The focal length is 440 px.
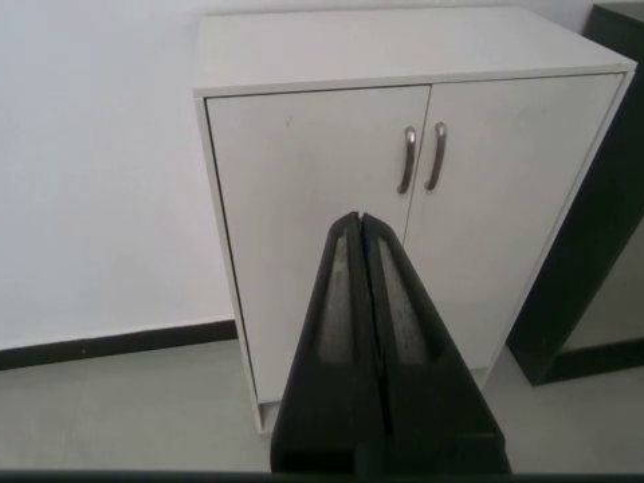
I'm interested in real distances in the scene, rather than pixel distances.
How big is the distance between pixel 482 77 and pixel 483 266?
35.0 centimetres

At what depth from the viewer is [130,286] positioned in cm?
97.0

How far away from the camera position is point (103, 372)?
1049mm

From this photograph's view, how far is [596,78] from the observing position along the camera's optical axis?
55.8 centimetres

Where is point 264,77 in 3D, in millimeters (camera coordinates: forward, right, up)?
(484, -64, 182)

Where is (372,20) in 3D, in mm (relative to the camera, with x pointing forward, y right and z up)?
(652, 75, 331)

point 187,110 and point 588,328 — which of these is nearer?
point 187,110

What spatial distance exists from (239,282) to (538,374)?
0.863 meters

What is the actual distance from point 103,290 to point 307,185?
0.637 meters

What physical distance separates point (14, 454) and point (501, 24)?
1.251 metres

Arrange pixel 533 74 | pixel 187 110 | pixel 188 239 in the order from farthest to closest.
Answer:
pixel 188 239 → pixel 187 110 → pixel 533 74

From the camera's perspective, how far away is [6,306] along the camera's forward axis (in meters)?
0.934

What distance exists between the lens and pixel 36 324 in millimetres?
988

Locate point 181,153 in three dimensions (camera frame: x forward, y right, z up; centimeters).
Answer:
(78.7, -25.3, 15.9)

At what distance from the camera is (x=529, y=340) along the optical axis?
1086 mm

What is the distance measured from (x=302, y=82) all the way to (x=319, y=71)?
34 mm

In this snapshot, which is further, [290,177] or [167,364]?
[167,364]

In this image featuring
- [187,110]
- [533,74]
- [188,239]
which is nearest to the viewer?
[533,74]

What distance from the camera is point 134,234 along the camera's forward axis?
88.0 centimetres

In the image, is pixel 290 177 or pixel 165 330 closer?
pixel 290 177

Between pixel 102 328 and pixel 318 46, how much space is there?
842mm

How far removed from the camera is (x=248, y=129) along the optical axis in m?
0.495

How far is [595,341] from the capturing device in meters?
1.064
